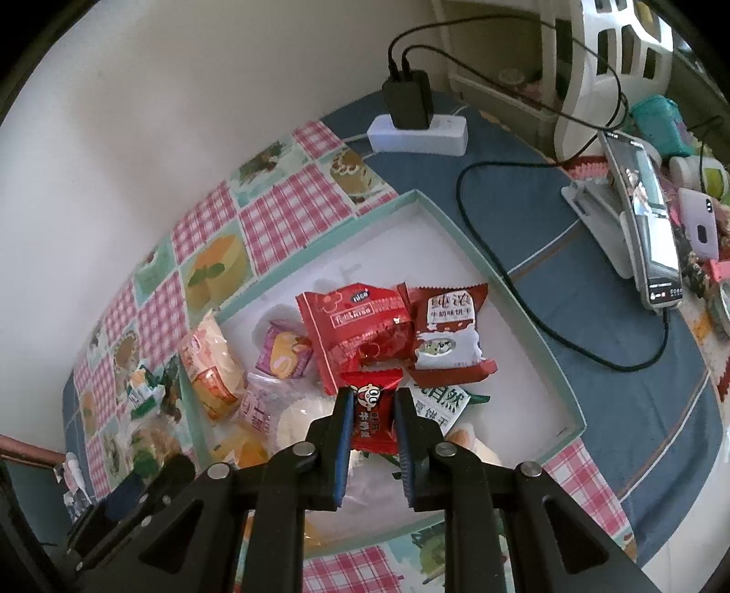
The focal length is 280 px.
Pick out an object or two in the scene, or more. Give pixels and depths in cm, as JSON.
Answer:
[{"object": "purple packet", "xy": [285, 351], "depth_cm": 19.9}, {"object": "black charger", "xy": [409, 100], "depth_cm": 21.9}, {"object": "stand", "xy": [601, 226], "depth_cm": 18.6}, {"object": "small red packet", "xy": [374, 420], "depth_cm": 11.7}]

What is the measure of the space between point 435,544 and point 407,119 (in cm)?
39.3

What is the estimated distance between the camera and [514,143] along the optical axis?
25.1 centimetres

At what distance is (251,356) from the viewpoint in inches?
9.85

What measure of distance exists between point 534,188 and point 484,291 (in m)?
0.143

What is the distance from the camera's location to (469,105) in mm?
294

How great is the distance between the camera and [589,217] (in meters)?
0.194

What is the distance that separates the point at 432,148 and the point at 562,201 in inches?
6.06

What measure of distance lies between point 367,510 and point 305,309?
157 millimetres

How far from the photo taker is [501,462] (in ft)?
0.535

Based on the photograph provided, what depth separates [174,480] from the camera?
0.108 m

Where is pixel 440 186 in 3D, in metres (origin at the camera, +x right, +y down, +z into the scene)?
(0.072, -0.138, 0.257)

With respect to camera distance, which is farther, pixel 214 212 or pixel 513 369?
pixel 214 212

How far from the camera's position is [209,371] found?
21.7 centimetres

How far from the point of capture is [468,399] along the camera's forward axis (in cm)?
16.3

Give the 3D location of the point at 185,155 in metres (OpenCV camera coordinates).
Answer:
(-0.287, -0.260, 0.310)

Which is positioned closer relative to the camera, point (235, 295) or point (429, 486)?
point (429, 486)

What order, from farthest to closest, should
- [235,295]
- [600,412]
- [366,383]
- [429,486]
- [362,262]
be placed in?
[235,295]
[362,262]
[600,412]
[366,383]
[429,486]
